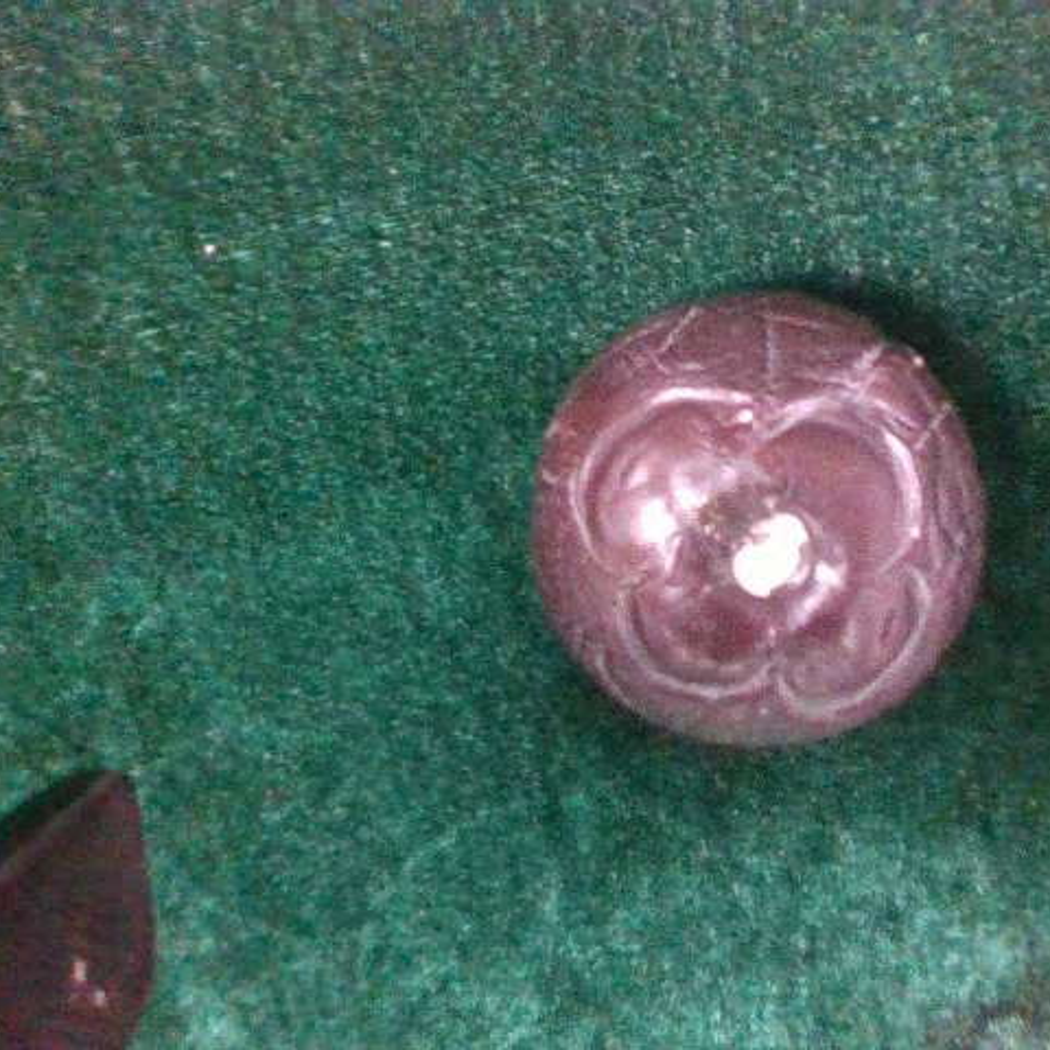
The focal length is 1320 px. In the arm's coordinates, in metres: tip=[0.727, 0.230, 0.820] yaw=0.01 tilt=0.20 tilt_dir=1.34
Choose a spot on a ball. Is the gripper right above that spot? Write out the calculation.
Ball: pixel (760, 523)
Where the gripper would land: (634, 705)
Offset right in the image ≈ 0.014 m
Offset up in the image ≈ 0.025 m
Image right, in the arm's axes = (cos(yaw), sin(yaw)) = (cos(0.01), sin(0.01)) = (1.000, 0.010)
Image up, in the arm's axes = (-sin(yaw), cos(yaw)) = (-0.010, 1.000)
Move = offset right × image right + offset up × image up = 0.014 × (1.000, 0.010) + 0.025 × (-0.010, 1.000) = (0.014, 0.025) m
Goal = tip + move = (0.727, 0.230) + (0.014, 0.025) = (0.741, 0.255) m
Distance to move = √(0.014² + 0.025²) = 0.029 m
Lined up (within 0.02 m)? 0.029 ≥ 0.02, so no
